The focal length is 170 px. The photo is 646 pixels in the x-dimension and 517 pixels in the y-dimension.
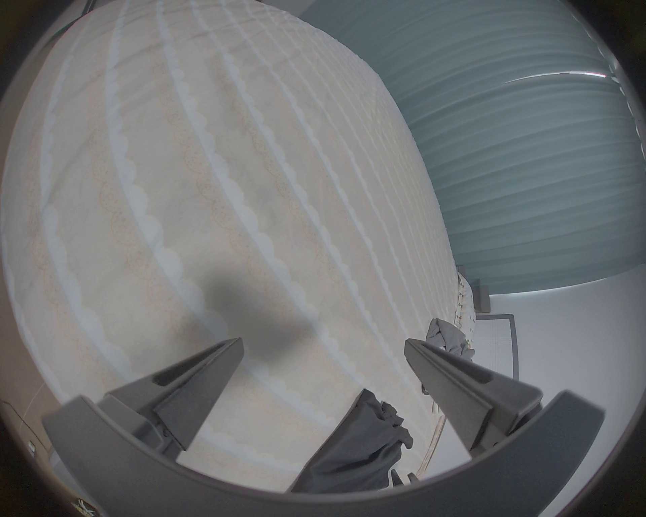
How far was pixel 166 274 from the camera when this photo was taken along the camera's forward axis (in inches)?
3.98

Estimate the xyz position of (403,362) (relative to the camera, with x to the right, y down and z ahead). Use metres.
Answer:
(0.181, 0.230, 0.330)

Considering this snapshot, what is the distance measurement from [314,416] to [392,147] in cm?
67.6

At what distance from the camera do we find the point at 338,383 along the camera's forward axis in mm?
198

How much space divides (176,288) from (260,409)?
0.132m

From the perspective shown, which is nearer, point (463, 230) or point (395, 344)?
point (395, 344)

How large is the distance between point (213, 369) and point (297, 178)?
19.9 centimetres

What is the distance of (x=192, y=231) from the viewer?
118 millimetres

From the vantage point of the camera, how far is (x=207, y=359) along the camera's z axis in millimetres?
63

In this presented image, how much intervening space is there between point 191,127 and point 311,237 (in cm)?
17.1

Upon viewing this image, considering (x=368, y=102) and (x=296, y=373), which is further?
(x=368, y=102)

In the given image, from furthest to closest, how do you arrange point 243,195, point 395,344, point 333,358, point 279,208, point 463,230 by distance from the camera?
point 463,230 → point 395,344 → point 333,358 → point 279,208 → point 243,195

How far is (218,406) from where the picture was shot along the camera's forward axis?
0.105 metres

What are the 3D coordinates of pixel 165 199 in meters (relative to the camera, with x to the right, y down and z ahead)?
(-0.122, -0.046, 0.104)

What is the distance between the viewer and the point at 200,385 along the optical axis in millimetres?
51

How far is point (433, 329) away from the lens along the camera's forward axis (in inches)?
18.41

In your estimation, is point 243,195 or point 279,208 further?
point 279,208

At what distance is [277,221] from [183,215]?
8.7 centimetres

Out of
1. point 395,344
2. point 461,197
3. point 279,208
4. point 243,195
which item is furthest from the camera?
point 461,197

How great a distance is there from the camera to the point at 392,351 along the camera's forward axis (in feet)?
0.983

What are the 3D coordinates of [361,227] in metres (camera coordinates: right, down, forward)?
(0.064, -0.050, 0.275)

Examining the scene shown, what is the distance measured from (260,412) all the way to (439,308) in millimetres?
696

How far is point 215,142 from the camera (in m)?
0.133
